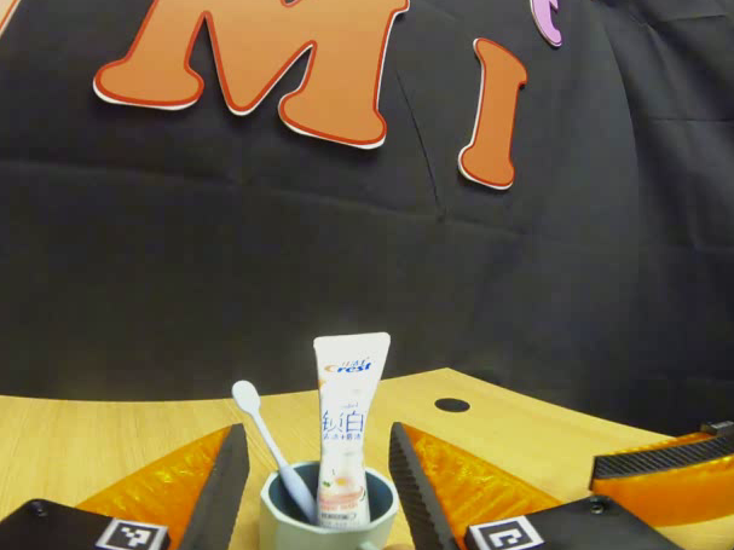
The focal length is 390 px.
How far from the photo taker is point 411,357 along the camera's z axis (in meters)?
0.669

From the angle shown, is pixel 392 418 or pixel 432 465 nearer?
pixel 432 465

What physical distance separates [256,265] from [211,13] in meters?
0.379

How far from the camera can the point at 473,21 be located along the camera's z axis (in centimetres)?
57.7

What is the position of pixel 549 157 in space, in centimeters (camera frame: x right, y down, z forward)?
(42.8, -29.8, 78.6)

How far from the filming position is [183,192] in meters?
0.405

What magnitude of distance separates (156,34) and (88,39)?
0.083 meters

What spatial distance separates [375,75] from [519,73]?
40.0 cm

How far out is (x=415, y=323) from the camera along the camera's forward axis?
0.652 meters

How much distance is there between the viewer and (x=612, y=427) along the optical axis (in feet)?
1.504

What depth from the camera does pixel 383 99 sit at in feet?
1.704

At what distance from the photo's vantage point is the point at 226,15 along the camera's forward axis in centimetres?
35.2

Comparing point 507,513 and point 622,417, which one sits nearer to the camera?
point 507,513

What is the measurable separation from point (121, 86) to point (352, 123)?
30.9 cm

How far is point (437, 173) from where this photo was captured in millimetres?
601

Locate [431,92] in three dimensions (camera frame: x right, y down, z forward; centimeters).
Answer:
(11.3, -33.4, 56.2)

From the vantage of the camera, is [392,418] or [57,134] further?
[392,418]
